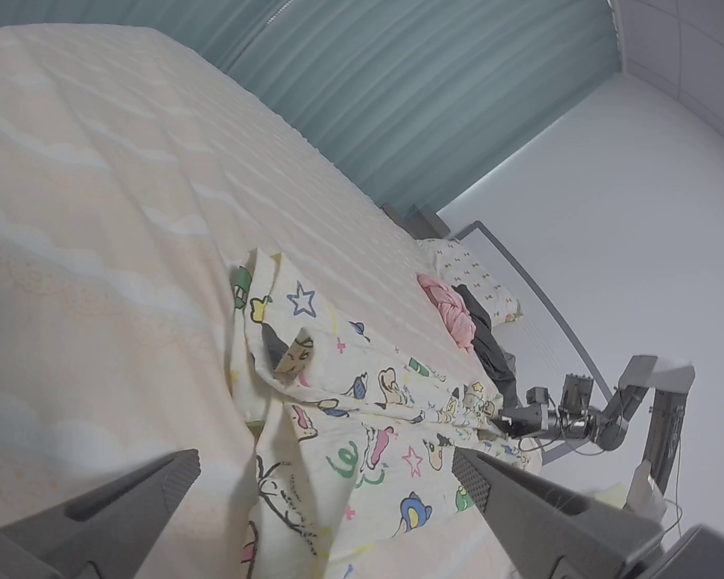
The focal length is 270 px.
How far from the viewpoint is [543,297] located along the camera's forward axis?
55.26 inches

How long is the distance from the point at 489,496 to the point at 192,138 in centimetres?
38.5

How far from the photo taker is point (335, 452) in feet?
0.345

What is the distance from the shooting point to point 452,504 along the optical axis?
18.9 centimetres

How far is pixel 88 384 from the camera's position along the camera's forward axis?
0.063m

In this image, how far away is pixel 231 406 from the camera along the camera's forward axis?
0.354 ft

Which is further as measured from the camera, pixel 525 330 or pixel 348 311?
pixel 525 330

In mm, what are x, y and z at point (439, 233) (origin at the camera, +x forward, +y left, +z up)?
(1931, -561, 409)

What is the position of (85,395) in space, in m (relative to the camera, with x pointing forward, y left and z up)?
(0.060, 0.096, -0.035)

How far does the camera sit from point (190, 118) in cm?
28.1

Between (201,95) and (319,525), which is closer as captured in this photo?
(319,525)

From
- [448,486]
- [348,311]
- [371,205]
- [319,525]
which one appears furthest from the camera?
[371,205]

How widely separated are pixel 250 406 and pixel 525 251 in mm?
1832

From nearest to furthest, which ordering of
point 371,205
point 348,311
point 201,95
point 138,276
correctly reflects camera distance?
point 138,276 < point 348,311 < point 201,95 < point 371,205

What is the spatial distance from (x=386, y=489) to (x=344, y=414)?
5.0cm

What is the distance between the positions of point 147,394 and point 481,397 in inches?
17.42

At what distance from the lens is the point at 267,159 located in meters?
0.438

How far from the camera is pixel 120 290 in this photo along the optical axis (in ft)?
0.312

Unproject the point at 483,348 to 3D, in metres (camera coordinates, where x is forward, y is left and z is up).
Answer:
(0.994, -0.471, -0.216)

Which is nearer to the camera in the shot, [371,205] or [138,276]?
[138,276]

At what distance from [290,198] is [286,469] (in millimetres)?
376

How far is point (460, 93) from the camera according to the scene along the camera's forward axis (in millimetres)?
1393

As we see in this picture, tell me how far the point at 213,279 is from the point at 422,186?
1945 millimetres
